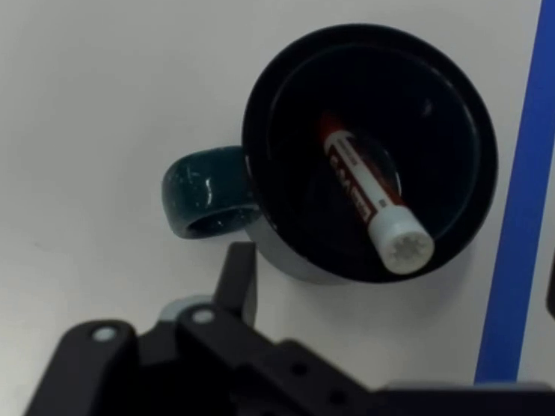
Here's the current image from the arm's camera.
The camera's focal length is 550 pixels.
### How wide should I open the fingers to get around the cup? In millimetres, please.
126 mm

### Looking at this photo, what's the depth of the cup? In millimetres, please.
234 mm

